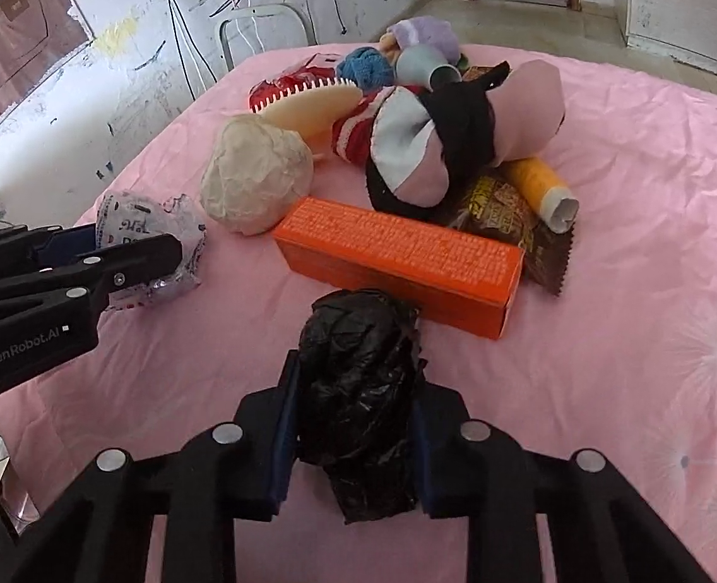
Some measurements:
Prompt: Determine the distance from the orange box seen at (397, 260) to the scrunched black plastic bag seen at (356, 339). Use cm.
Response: 3.7 centimetres

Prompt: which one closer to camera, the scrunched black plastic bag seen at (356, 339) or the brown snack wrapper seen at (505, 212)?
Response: The scrunched black plastic bag

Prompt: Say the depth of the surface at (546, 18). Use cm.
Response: 184.6 centimetres

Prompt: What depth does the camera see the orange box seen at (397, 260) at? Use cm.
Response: 12.6 centimetres

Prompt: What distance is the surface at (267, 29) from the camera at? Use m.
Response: 1.205 metres

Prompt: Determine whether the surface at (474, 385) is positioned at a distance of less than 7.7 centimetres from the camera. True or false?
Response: False

